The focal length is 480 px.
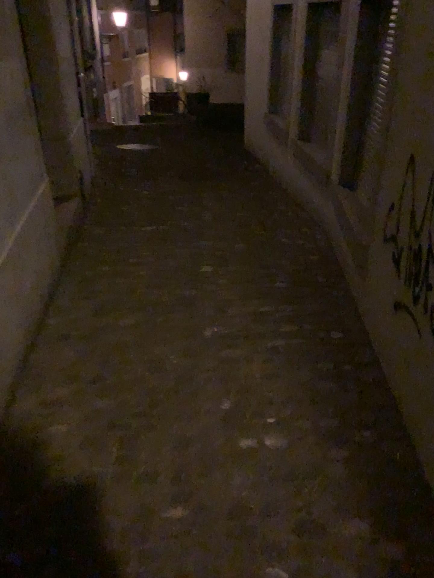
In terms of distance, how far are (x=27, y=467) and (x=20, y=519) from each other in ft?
0.66

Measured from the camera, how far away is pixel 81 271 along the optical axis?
130 inches

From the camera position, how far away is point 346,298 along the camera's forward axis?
2.84m

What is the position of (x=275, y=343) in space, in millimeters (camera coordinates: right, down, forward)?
(303, 307, 2436)

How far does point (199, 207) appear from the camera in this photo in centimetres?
472

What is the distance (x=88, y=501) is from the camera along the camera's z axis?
61.5 inches

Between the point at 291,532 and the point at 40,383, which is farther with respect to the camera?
the point at 40,383

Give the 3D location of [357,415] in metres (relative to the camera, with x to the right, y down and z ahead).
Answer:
(0.56, 0.53, 1.91)

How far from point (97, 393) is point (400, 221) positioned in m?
1.53

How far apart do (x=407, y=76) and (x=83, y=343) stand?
192cm

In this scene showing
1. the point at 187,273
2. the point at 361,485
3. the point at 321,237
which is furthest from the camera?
the point at 321,237

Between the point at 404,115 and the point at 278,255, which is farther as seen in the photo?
the point at 278,255

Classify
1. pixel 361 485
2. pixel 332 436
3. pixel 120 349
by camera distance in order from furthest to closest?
pixel 120 349, pixel 332 436, pixel 361 485

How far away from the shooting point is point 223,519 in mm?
1513

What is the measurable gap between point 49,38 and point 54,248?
1824 millimetres

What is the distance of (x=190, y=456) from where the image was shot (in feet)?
5.76

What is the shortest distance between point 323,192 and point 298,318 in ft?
5.52

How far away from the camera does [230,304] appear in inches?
112

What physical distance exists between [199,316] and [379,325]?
39.7 inches

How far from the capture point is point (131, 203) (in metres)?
4.84

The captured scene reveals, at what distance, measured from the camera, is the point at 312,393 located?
6.76 ft

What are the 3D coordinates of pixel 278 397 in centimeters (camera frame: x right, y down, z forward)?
(26, 49, 204)

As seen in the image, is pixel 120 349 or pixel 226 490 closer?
pixel 226 490
